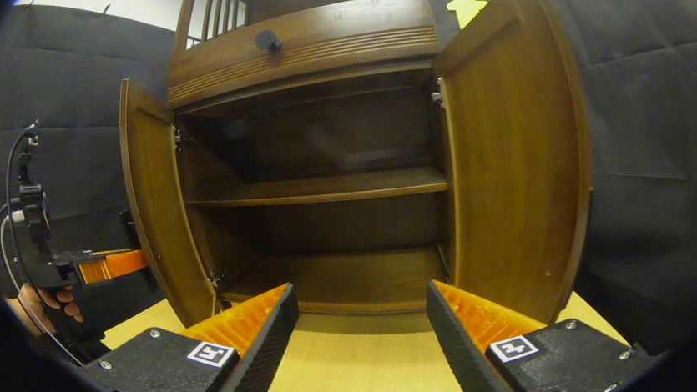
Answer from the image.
> How far from the camera would you say the cabinet at (x=323, y=52) is? Roughly is fine.
379 mm
> Estimate depth: the spot at pixel (x=360, y=215). Roughly is fine.
854 mm
> Which has the larger depth value, the spot at pixel (x=487, y=267) or the spot at pixel (x=238, y=153)?
The spot at pixel (x=238, y=153)
> What's the range from the camera to the spot at pixel (x=530, y=85)? Roughly is fine.
146 mm
> What's the camera depth reading for the spot at pixel (x=550, y=54)? Roughly is fine.
110 mm
> What distance separates the spot at pixel (x=229, y=102) from the camera? Roughly is fine.
449 mm
> Please report the distance between the lens and the spot at pixel (x=468, y=246). Roughly is fine.
366 mm
> Now find how far the spot at pixel (x=530, y=85) is from the cabinet at (x=323, y=52). Roughly is fine.
343 mm
